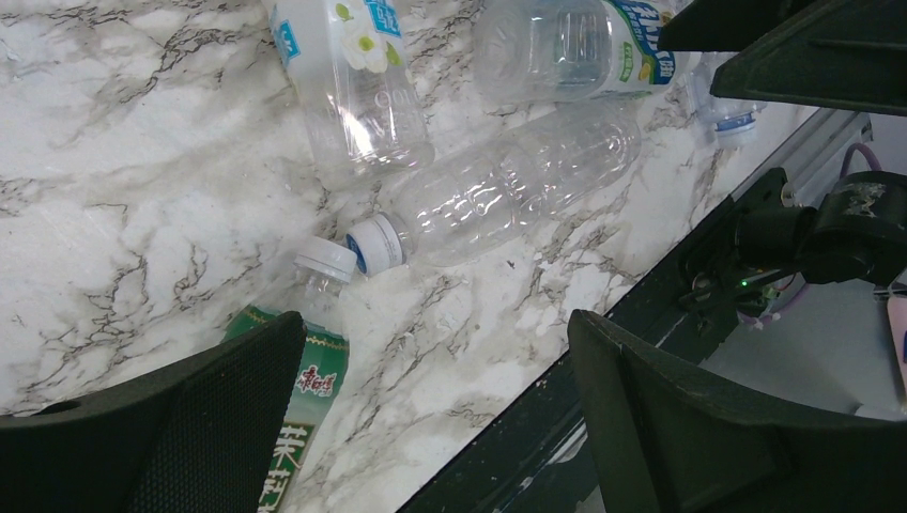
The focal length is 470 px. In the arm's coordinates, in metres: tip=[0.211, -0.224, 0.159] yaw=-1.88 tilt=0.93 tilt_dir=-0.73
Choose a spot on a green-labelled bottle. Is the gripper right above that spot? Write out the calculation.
Green-labelled bottle: at (307, 293)
Going straight down, the gripper lands at: (341, 287)
Offset right in the image ≈ -0.010 m
Offset up in the image ≈ -0.006 m
Image right, in the arm's axes = (cos(yaw), sin(yaw)) = (cos(-1.88), sin(-1.88)) = (-0.304, -0.953)
Image up, in the arm's axes = (-sin(yaw), cos(yaw)) = (0.953, -0.304)
Move = offset right × image right + offset up × image up = -0.010 × (-0.304, -0.953) + (-0.006) × (0.953, -0.304) = (-0.003, 0.011) m
New position = tip + move = (0.211, -0.224) + (-0.003, 0.011) = (0.208, -0.213) m
Distance to move = √((-0.003)² + 0.011²) = 0.011 m
Lined up (within 0.02 m)? 0.011 < 0.02, so yes
